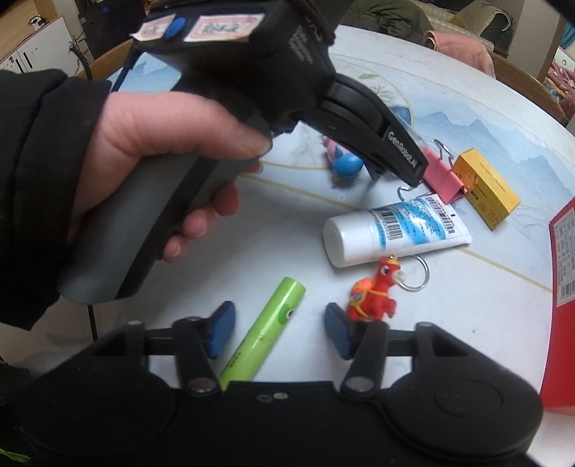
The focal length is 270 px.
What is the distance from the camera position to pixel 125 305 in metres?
0.18

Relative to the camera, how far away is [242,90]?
0.310 feet

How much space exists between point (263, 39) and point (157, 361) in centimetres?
18.6

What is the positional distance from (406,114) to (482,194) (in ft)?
0.46

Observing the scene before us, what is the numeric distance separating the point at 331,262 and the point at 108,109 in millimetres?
163

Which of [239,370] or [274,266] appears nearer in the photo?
[239,370]

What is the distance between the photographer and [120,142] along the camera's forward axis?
0.271 ft

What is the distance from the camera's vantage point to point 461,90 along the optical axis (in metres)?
0.30

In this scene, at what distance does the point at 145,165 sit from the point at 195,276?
0.350 ft

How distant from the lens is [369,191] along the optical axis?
21.5 cm

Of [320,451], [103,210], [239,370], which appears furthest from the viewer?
[239,370]

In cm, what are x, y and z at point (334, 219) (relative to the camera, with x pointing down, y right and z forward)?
(-1.7, 3.3, 16.7)

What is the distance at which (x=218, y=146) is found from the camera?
0.10 metres

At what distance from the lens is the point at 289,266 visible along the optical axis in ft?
0.62

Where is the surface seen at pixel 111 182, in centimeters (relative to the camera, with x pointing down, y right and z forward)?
(-2.6, -7.0, 9.1)

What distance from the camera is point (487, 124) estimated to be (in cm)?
26.4

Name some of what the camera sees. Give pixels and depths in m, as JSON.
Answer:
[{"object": "green marker", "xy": [270, 334], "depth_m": 0.154}, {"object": "red horse keychain", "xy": [373, 294], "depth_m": 0.163}, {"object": "white tube", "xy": [392, 226], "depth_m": 0.164}]

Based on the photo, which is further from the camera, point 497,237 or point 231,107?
point 497,237
